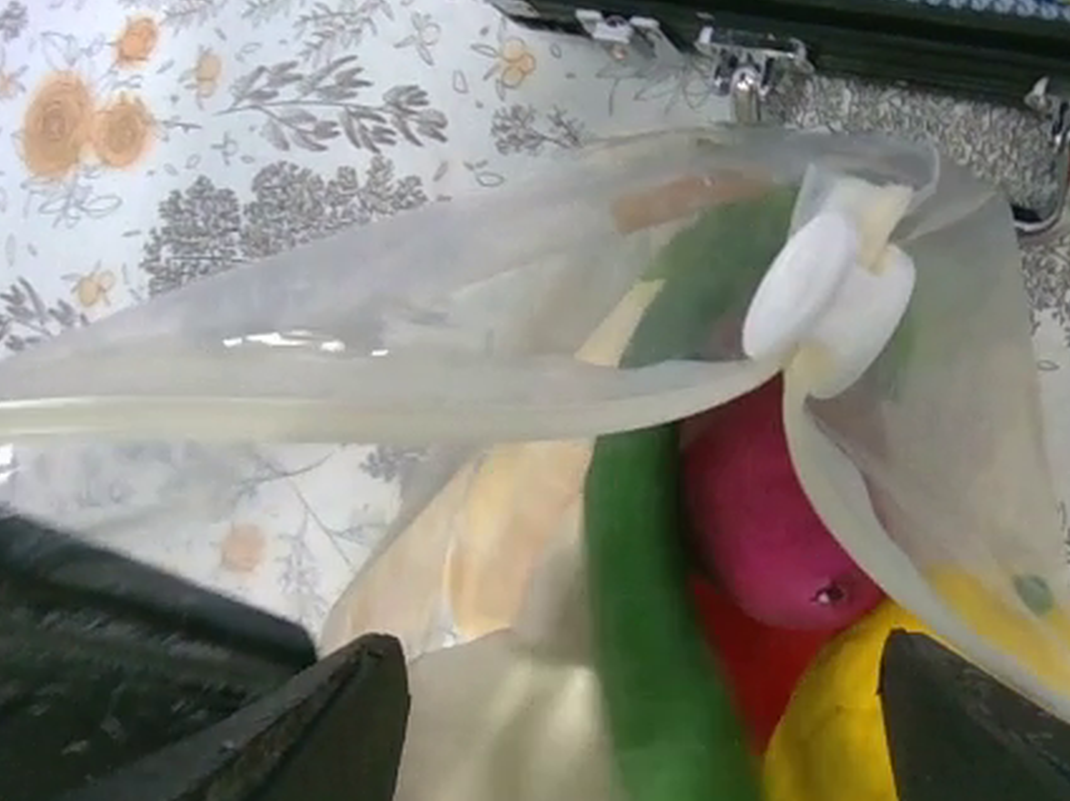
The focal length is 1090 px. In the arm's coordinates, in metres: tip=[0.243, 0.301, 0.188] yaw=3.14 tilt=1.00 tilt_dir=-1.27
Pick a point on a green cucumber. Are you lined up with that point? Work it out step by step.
Green cucumber: at (683, 759)
Spot straight below the gripper: (913, 623)
Offset right in the picture ≈ -0.006 m
Offset up in the picture ≈ -0.018 m
Picture right, in the arm's axes = (cos(yaw), sin(yaw)) = (cos(3.14), sin(3.14)) = (-1.000, 0.002)
Picture up, in the arm's axes = (-sin(yaw), cos(yaw)) = (-0.002, -1.000)
Move = offset right * picture right + offset up * picture up = -0.006 * (-1.000, 0.002) + (-0.018) * (-0.002, -1.000) = (0.006, 0.018) m
New position = tip + move = (0.243, 0.301) + (0.006, 0.018) = (0.249, 0.319) m
Length of the move = sqrt(0.006^2 + 0.018^2) = 0.019 m
Lined up (within 0.02 m)? 0.019 < 0.02, so yes
